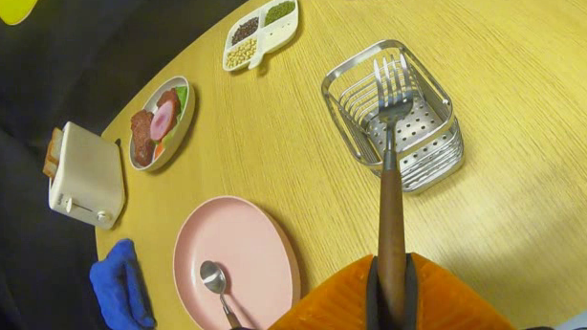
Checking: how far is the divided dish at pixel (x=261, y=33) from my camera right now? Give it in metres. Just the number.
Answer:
0.474
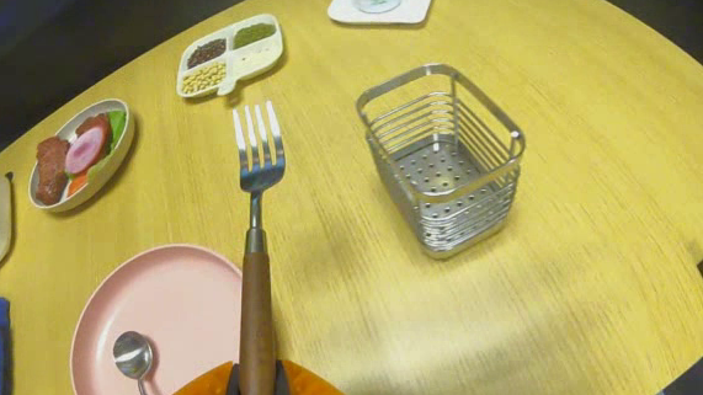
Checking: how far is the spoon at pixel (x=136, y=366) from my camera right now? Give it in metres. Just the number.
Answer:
0.261
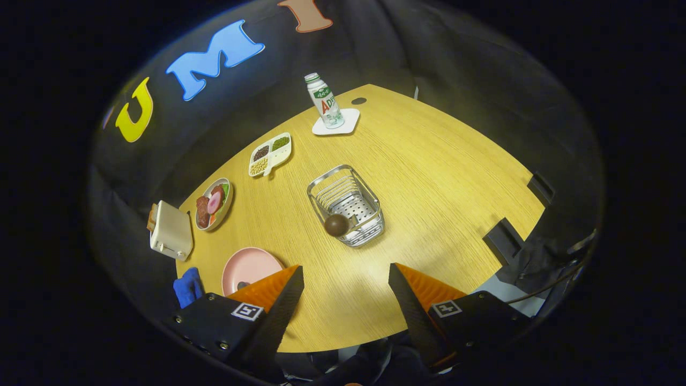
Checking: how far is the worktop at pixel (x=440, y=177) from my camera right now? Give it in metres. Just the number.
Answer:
0.302
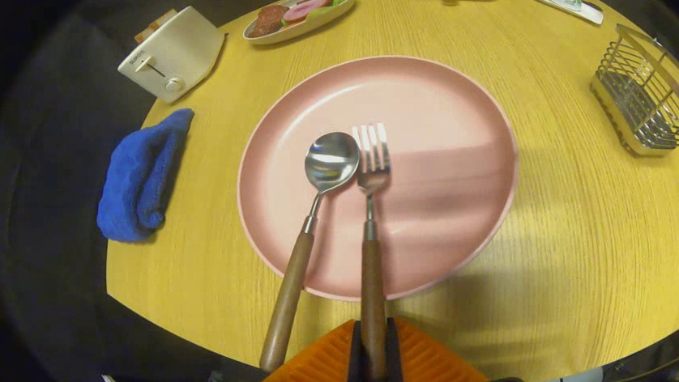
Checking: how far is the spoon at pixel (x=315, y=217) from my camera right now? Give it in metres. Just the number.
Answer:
0.172
